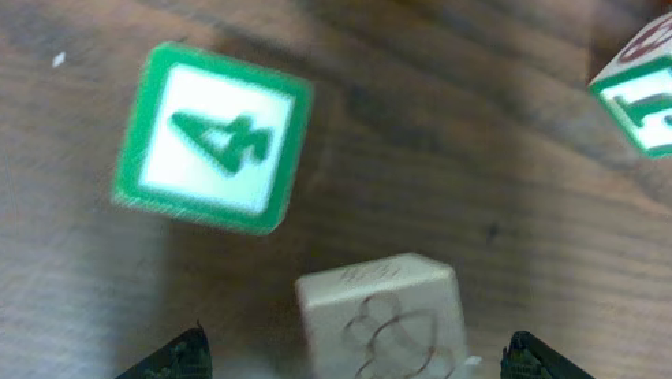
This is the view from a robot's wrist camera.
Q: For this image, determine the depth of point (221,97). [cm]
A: About 8.3 centimeters.
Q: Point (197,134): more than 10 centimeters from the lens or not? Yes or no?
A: No.
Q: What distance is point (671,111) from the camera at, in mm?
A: About 111 millimeters.
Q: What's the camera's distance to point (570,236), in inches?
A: About 4.9 inches.
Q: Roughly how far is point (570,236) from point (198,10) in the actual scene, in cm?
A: About 11.9 centimeters.
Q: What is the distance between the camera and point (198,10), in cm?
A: About 11.4 centimeters.
